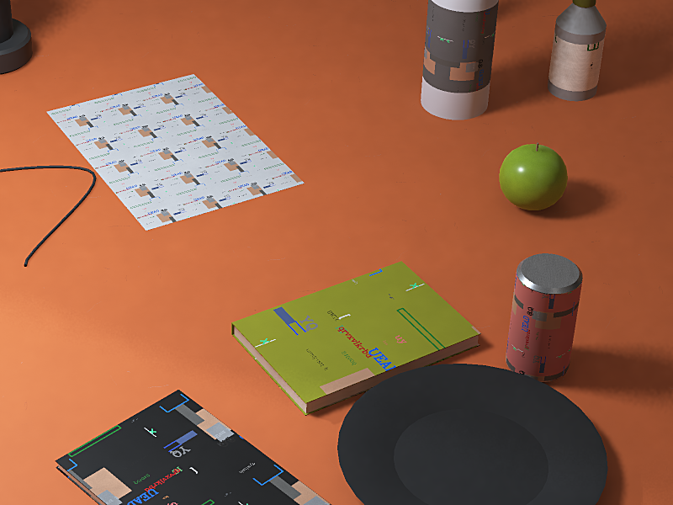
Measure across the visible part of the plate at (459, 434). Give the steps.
Physical size ≈ 25.3 cm
Edge pixels: (339, 434), (599, 434)
Apparent size = 599 - 339 = 260 px
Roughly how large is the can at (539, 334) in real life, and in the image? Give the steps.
Physical size ≈ 12.8 cm
Edge pixels: (533, 378), (552, 254)
Apparent size = √((552 - 533)² + (378 - 254)²) = 125 px
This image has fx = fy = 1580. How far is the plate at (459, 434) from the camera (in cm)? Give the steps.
Distance = focal length · physical size / apparent size = 1580 · 25.3 / 260 = 153.7 cm
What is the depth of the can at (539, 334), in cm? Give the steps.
Distance = focal length · physical size / apparent size = 1580 · 12.8 / 125 = 161.8 cm
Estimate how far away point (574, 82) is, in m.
2.074
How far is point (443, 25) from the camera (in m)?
1.971
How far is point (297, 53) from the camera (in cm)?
217.0
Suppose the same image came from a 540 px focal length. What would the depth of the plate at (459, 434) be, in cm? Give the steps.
Distance = focal length · physical size / apparent size = 540 · 25.3 / 260 = 52.5 cm
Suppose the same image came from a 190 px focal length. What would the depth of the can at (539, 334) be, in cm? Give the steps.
Distance = focal length · physical size / apparent size = 190 · 12.8 / 125 = 19.5 cm
